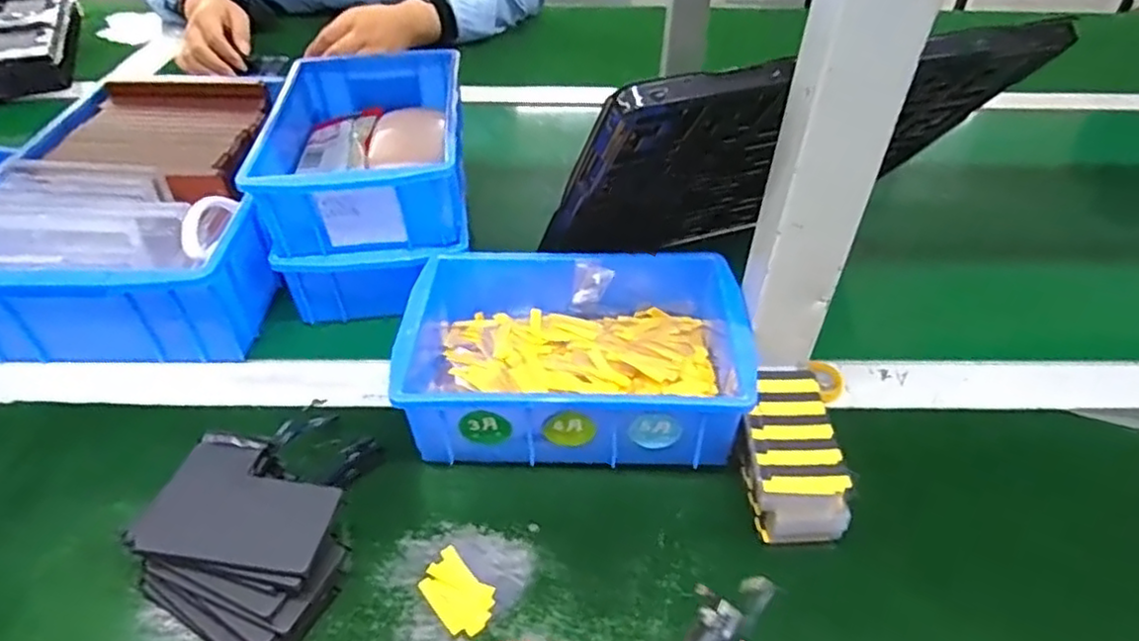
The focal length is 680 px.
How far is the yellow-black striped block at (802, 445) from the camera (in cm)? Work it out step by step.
Edge pixels: (768, 368), (814, 542)
Real size ≈ 10.1 cm
Size in the image = √((814 − 768)² + (542 − 368)²) = 180 px
Depth = focal length × real size / size in the image = 680 × 10.1 / 180 = 38.2 cm
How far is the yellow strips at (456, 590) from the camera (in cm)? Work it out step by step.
Edge pixels: (427, 566), (486, 626)
Real size ≈ 4.2 cm
Size in the image = √((486 − 427)² + (626 − 566)²) = 84 px
Depth = focal length × real size / size in the image = 680 × 4.2 / 84 = 34.0 cm
